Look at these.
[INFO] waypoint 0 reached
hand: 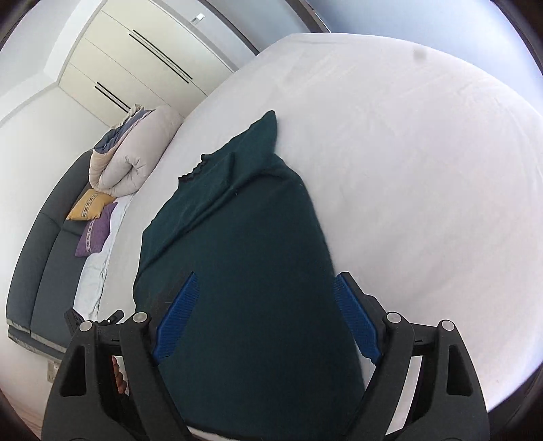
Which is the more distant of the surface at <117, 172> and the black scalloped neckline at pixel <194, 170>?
The surface at <117, 172>.
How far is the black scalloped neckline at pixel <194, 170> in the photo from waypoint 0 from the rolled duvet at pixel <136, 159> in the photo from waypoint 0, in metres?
About 1.04 m.
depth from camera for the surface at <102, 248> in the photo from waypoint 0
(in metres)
About 1.23 m.
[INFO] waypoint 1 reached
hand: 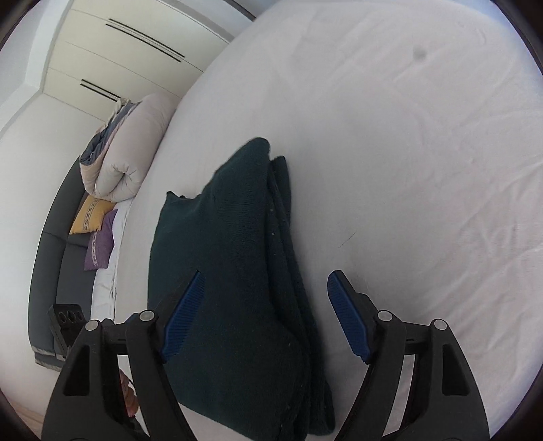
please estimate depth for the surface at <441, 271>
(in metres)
About 0.08 m.
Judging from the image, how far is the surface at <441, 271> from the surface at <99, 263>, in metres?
About 1.65 m.
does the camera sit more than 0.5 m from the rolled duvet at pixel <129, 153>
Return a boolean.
True
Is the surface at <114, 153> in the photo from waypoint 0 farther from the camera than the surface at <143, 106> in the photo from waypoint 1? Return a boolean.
True
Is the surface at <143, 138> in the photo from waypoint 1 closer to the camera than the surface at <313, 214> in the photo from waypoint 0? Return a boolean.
False
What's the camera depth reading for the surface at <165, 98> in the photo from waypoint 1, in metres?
About 1.20 m.
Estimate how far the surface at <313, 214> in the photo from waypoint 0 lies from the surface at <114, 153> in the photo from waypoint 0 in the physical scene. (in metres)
About 1.67 m.
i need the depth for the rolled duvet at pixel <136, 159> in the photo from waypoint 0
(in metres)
About 1.25 m.
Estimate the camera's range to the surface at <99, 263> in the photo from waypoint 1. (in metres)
About 1.13 m.
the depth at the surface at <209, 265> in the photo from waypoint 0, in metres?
About 0.32 m.
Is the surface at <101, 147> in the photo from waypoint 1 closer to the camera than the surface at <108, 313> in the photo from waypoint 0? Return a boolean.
False
